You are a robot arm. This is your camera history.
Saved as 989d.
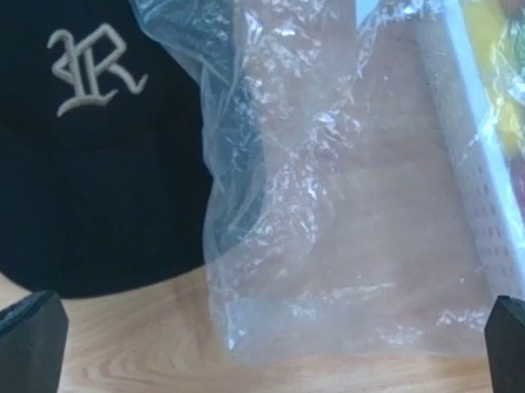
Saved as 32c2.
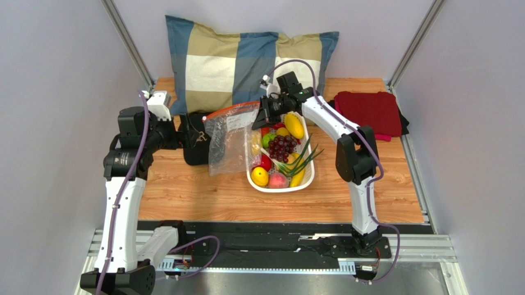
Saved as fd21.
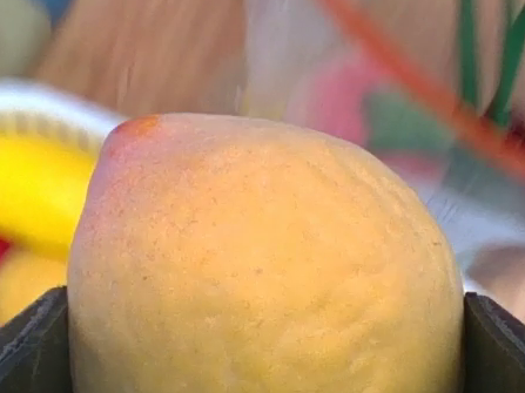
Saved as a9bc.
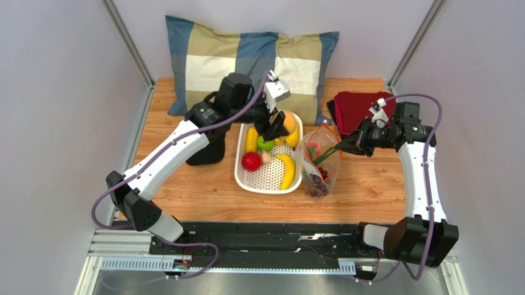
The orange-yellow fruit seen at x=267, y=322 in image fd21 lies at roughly 11.9 cm from the camera.
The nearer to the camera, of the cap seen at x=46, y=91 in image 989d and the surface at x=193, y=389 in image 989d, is the cap seen at x=46, y=91 in image 989d.
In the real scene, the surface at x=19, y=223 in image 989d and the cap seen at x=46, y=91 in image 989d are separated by 7.5 cm, point to point.
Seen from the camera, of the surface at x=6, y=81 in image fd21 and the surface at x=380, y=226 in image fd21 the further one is the surface at x=6, y=81 in image fd21.
